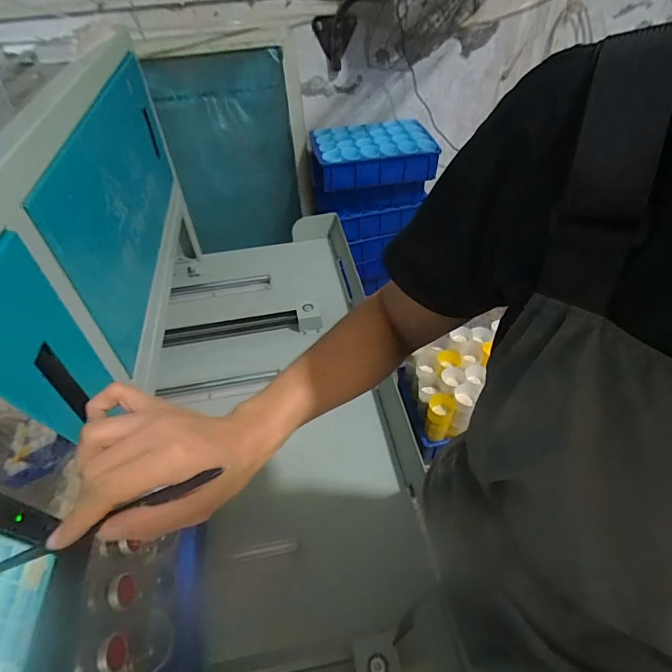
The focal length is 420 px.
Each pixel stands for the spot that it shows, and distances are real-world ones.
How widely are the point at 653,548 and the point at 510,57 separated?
2.122 m

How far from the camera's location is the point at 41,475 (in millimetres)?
336

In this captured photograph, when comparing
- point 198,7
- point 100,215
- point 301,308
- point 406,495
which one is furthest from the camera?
point 198,7

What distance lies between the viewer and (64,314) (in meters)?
0.467

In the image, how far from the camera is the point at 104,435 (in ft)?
0.867

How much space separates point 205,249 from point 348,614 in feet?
4.755

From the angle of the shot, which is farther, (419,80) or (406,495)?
(419,80)

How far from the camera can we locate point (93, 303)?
21.87 inches

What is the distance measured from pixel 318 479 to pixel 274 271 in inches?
24.42

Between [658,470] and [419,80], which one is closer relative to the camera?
[658,470]

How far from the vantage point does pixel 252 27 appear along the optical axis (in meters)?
1.317

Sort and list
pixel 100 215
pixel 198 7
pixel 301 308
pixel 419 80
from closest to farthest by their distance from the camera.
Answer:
pixel 100 215
pixel 301 308
pixel 198 7
pixel 419 80

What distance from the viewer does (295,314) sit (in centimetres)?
103.8

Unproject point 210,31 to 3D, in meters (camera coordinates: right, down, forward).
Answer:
(-0.387, -0.934, 1.275)

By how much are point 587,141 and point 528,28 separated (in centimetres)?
212.1

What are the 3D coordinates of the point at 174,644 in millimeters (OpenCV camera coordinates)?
(-199, 380, 512)

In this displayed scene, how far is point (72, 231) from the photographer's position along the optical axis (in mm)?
518

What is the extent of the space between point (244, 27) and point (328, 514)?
4.692 ft

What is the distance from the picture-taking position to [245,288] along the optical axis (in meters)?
1.154

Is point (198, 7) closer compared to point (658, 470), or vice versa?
point (658, 470)

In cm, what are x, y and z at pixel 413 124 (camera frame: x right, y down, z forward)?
(28.1, -76.8, 150.6)

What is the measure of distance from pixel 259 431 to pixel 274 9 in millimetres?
1498

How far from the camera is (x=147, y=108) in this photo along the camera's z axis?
2.988 feet
